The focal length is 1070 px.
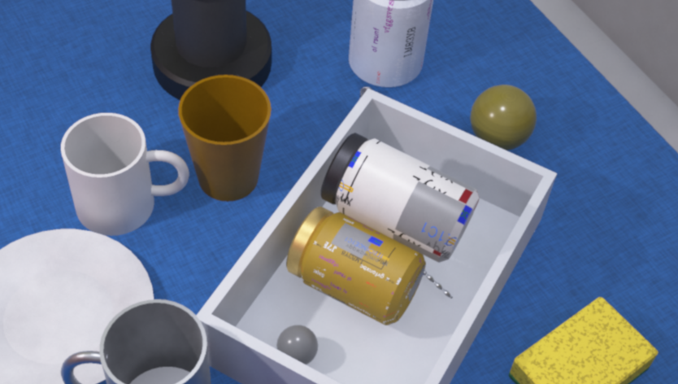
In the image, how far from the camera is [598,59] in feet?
7.907

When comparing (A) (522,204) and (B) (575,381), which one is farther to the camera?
(A) (522,204)

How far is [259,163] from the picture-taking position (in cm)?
102.2

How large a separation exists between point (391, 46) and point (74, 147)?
33.3 centimetres

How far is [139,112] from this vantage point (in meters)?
1.105

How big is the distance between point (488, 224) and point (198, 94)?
307 millimetres

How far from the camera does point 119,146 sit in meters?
1.018

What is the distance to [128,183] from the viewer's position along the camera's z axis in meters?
0.961

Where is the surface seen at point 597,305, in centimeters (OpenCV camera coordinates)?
(23.2, 10.2, 95.6)

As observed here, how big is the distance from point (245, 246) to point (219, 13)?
230 millimetres

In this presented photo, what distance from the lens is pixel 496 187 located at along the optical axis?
3.388ft

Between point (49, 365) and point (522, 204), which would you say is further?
point (522, 204)

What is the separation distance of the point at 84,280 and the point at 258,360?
20.3 centimetres

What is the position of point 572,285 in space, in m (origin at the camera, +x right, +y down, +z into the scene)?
(0.221, 0.088, 1.005)

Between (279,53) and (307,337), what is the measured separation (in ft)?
1.231

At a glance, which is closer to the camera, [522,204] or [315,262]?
[315,262]

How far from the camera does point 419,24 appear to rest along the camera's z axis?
107.5cm

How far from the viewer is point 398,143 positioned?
3.483 feet

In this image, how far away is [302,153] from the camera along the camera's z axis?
1.084 m

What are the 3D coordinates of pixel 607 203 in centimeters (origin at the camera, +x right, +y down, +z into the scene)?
(26.9, 1.2, 106.5)

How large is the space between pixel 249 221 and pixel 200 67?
181 mm
